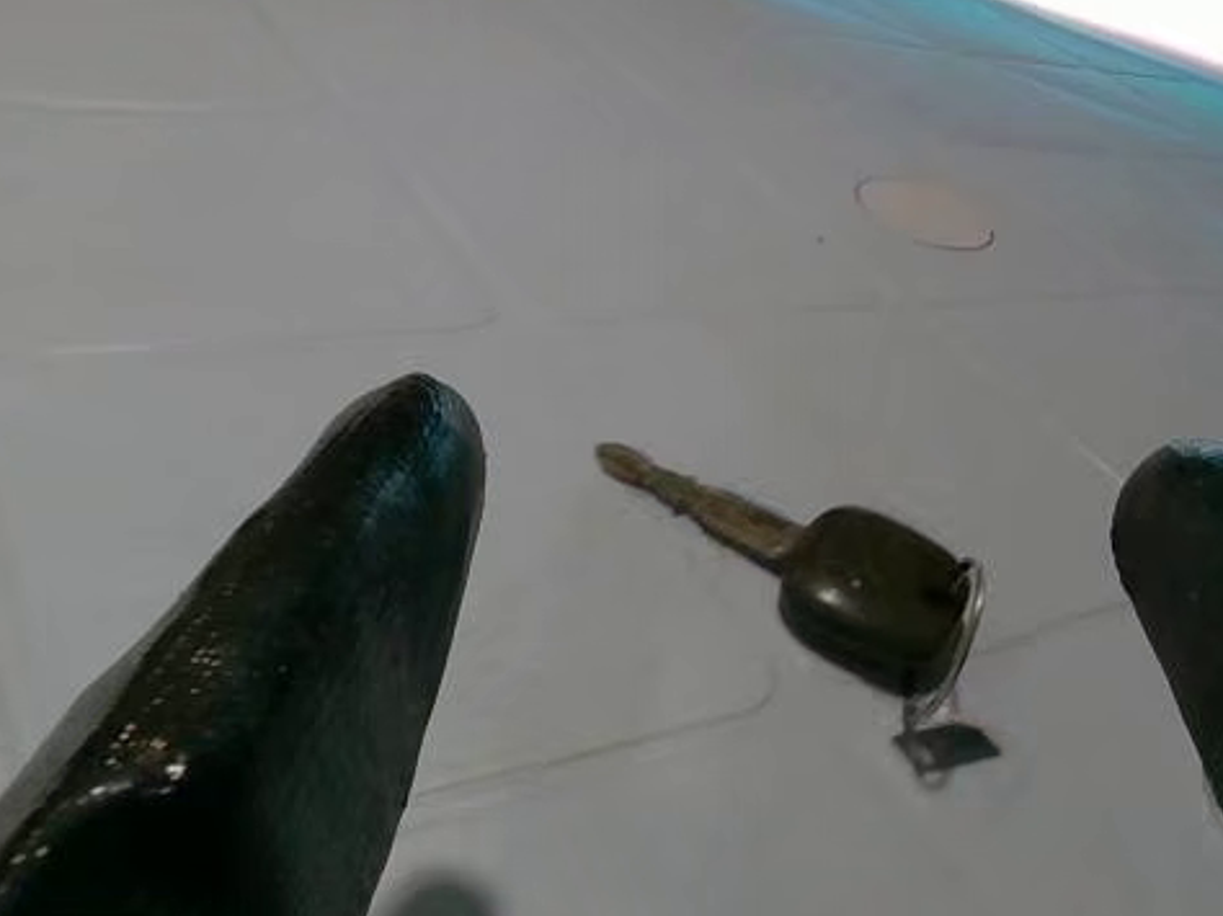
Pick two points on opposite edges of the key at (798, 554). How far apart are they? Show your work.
Real span: about 7.6 cm
Endpoints: (603, 444), (960, 645)
Span in pixels = sqrt((960 - 603)^2 + (645 - 444)^2) = 410 px
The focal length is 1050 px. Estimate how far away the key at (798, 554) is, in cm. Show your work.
Depth = focal length * real span / span in pixels = 1050 * 7.6 / 410 = 19.5 cm
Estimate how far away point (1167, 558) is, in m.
0.095
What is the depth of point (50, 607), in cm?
14.7
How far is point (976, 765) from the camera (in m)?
0.170
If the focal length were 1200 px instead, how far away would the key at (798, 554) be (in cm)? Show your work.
Depth = focal length * real span / span in pixels = 1200 * 7.6 / 410 = 22.2 cm
